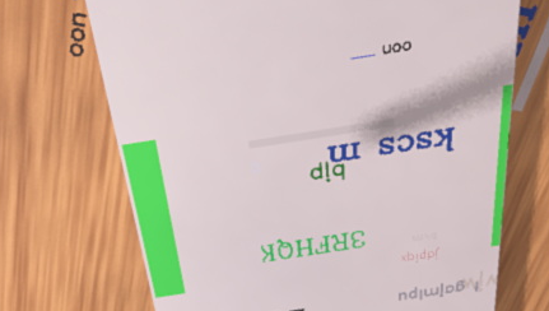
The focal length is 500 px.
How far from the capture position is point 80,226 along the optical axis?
0.22 meters

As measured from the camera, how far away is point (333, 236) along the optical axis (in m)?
0.23

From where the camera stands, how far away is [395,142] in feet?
0.71

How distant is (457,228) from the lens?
235 millimetres

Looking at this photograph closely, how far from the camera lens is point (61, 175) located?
210mm

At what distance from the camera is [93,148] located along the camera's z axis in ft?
0.69

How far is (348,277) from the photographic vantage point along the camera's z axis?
0.767ft

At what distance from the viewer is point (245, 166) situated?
8.16 inches
